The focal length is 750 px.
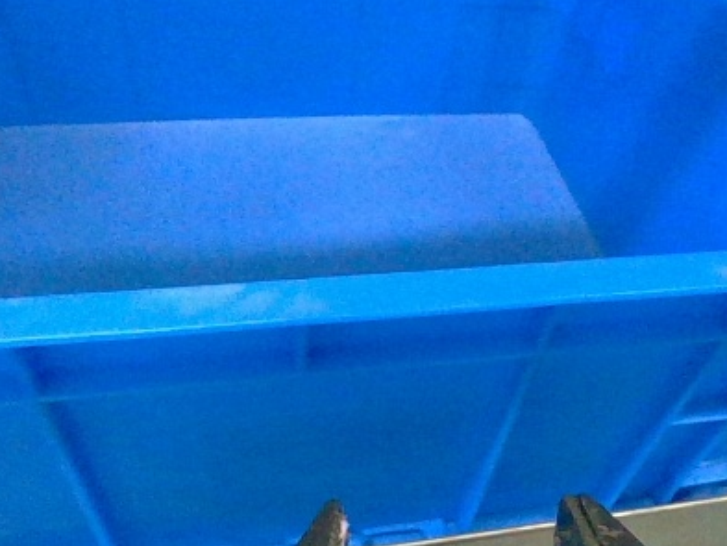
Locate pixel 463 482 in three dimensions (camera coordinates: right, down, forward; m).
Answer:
(0.037, 0.078, 0.269)

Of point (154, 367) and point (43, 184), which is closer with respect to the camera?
point (154, 367)

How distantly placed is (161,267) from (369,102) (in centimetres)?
18.9

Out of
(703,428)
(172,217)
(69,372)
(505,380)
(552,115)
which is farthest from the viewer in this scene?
(552,115)

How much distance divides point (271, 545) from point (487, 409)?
112 millimetres

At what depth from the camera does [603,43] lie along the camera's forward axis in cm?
44.3

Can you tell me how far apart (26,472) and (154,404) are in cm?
5.0

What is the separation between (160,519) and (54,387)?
85 millimetres

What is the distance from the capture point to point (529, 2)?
1.592 ft

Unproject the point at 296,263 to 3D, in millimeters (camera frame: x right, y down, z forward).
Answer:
(-38, -5, 436)

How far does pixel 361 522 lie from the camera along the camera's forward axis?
11.15 inches

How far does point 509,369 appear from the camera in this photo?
21.8 cm

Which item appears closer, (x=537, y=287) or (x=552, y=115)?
(x=537, y=287)

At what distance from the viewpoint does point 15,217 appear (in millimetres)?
437

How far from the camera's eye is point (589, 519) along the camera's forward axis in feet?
0.28

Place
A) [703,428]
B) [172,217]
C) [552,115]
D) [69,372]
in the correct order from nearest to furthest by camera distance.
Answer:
[69,372]
[703,428]
[172,217]
[552,115]

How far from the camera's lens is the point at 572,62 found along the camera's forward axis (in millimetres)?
482

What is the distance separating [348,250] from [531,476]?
20.4 cm

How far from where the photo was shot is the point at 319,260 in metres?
0.44

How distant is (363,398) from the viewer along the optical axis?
0.21 m

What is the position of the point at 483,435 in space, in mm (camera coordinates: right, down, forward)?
(40, 55, 245)

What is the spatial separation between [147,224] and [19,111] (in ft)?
0.39

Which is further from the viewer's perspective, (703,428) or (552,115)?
(552,115)
